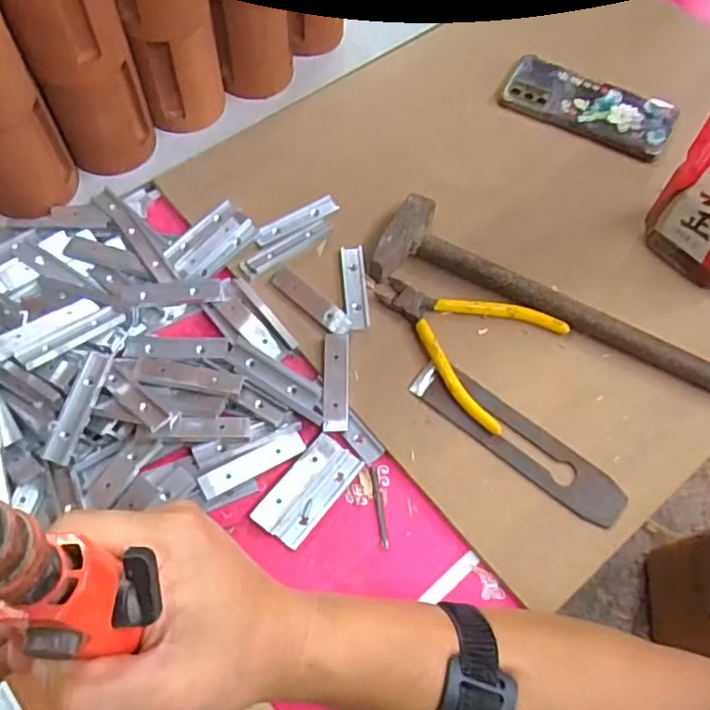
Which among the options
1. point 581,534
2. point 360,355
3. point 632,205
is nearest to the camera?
point 581,534

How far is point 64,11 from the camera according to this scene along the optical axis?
17.09 inches

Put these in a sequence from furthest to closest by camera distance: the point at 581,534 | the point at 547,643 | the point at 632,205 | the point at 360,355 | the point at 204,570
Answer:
the point at 632,205
the point at 360,355
the point at 581,534
the point at 547,643
the point at 204,570

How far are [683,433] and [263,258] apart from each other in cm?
35.3

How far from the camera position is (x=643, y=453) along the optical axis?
0.464 meters

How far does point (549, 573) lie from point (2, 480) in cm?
37.4

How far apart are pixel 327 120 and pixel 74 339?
308 millimetres

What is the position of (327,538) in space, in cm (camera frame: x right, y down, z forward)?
(-1.9, 12.7, 44.1)

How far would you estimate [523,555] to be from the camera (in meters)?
0.430

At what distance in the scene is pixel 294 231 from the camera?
54.1 centimetres

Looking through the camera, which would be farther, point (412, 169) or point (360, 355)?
point (412, 169)

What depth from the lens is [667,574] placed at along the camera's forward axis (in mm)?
956

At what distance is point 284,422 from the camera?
0.470 m

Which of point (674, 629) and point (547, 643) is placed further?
point (674, 629)

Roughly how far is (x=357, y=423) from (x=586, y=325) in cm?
19.5

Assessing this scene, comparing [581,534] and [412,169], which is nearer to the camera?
[581,534]

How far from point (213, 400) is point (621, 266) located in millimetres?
349

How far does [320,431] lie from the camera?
0.468m

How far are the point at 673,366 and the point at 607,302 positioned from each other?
3.02 inches

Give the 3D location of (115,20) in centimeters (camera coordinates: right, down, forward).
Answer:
(-17.6, -24.6, 46.6)

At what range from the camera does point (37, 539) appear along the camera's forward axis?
0.655ft

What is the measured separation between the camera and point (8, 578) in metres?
0.191

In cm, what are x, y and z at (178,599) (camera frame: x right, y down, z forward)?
(-7.4, 10.2, 26.5)
